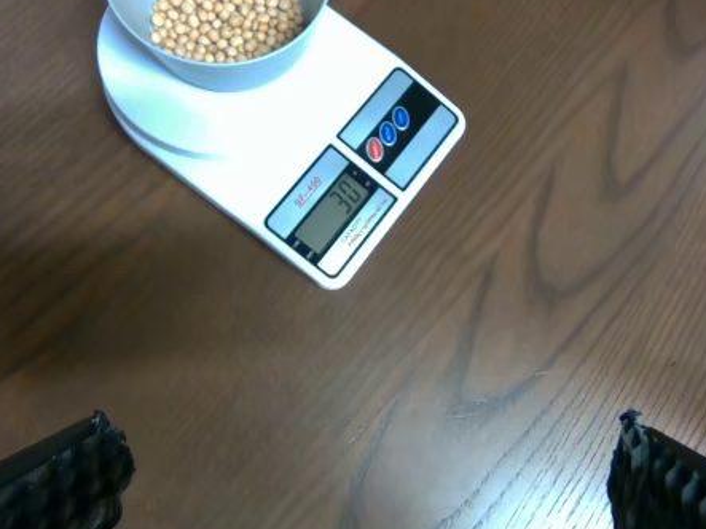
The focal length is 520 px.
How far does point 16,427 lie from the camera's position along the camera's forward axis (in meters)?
0.29

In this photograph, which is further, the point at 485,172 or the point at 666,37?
the point at 666,37

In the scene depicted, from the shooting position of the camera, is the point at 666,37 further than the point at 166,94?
Yes

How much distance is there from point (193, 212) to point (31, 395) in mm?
140

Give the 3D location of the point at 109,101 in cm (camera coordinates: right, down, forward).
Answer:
(-14.4, -9.7, 31.2)

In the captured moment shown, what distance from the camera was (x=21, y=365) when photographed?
0.30 m

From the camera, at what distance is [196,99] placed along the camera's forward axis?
1.003 feet

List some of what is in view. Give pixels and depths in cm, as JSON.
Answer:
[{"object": "bowl", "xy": [219, 23], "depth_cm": 30.7}, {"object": "scale", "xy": [337, 160], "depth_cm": 32.7}]

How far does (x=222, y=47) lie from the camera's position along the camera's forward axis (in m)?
0.30

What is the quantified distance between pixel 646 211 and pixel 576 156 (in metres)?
0.06

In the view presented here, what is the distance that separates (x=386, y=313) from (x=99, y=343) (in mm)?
172

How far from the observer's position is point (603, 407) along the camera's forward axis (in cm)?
32.5

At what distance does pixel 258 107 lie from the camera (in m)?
0.31

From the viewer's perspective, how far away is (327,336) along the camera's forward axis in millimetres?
321

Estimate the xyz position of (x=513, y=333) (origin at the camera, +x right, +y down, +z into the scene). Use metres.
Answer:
(0.105, 0.045, 0.332)

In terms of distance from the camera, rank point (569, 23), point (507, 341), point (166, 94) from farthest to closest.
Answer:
point (569, 23) > point (507, 341) > point (166, 94)

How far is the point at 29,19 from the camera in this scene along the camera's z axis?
1.162ft

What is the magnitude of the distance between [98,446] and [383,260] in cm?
25.5
